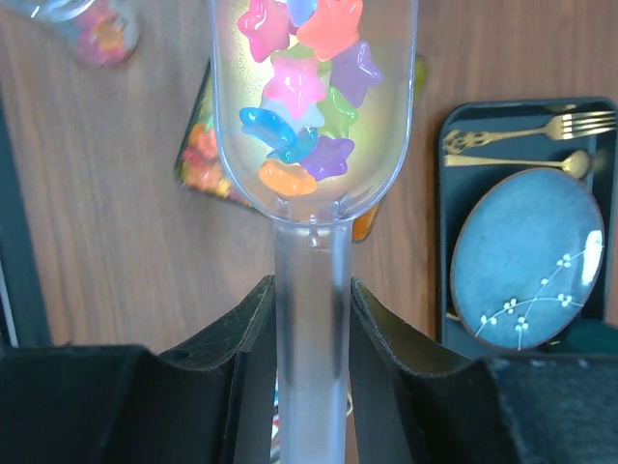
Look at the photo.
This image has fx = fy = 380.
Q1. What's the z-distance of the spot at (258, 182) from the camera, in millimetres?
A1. 116 millimetres

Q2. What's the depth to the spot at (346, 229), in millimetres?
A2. 123 millimetres

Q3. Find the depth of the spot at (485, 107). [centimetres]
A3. 38.2 centimetres

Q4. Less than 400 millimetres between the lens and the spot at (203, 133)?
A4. yep

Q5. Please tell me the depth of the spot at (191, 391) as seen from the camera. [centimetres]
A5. 4.6 centimetres

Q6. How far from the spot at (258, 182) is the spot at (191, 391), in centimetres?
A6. 7.9 centimetres

